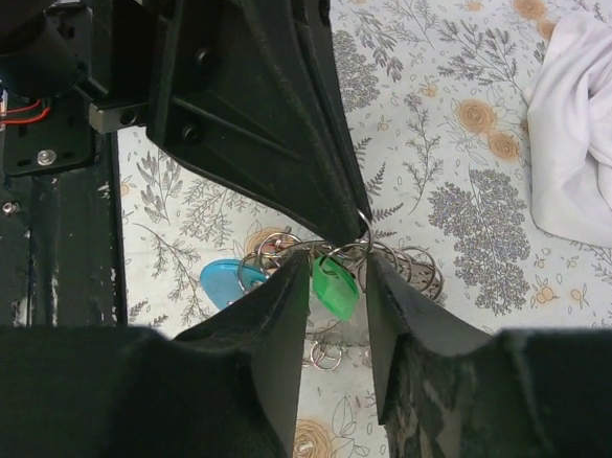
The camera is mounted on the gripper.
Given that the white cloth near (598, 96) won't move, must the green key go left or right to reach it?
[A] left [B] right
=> B
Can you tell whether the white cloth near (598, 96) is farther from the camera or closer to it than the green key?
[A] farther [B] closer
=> A
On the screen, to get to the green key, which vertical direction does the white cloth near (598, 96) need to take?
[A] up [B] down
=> B
